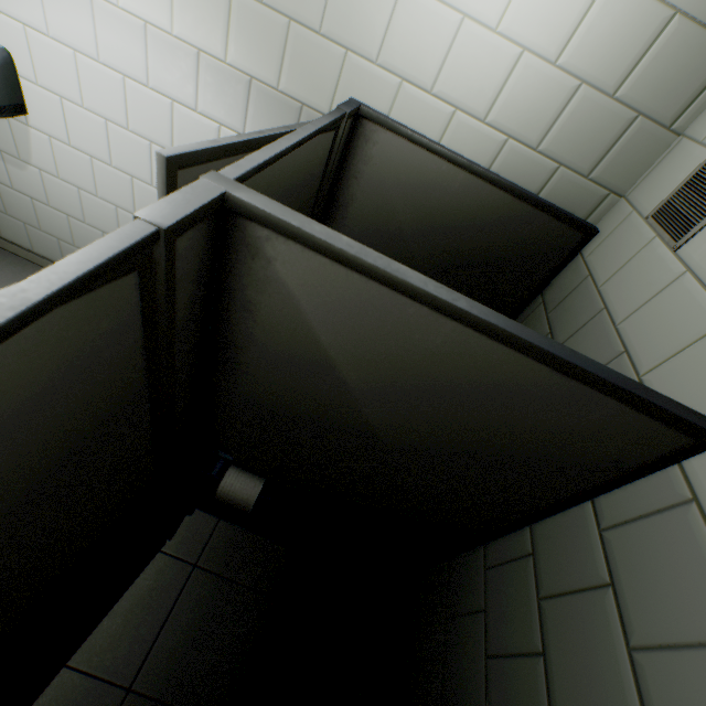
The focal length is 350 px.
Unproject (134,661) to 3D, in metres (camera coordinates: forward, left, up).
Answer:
(1.59, 0.99, -1.39)

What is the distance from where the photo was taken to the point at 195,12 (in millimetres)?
1470

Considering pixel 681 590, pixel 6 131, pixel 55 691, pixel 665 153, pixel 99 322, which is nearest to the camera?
pixel 99 322

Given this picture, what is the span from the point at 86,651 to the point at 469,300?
7.14 ft

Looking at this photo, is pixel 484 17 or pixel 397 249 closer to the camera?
pixel 484 17

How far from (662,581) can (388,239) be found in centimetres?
156

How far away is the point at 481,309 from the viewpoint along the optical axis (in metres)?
0.72

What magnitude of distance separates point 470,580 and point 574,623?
0.49 meters

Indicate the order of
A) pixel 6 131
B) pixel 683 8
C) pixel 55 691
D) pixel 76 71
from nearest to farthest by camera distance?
pixel 683 8, pixel 55 691, pixel 76 71, pixel 6 131

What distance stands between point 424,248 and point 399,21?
87 cm

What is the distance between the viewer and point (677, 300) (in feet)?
3.37

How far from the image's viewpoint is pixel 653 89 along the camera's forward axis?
128 centimetres

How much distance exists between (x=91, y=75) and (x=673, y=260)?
2.61 m

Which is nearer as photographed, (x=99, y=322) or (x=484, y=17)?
(x=99, y=322)

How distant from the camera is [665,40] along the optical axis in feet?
3.91

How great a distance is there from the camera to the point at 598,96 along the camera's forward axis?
1325 millimetres

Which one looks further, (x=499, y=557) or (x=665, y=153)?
(x=665, y=153)

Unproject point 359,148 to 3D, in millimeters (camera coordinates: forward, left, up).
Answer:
(1555, -27, 901)

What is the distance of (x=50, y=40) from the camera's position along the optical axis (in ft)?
5.52

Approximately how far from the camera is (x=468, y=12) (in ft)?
4.16

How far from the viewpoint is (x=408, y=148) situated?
4.94 ft

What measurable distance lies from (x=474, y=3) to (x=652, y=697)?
1993mm

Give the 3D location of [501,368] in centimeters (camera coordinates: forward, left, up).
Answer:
(78, -33, -4)
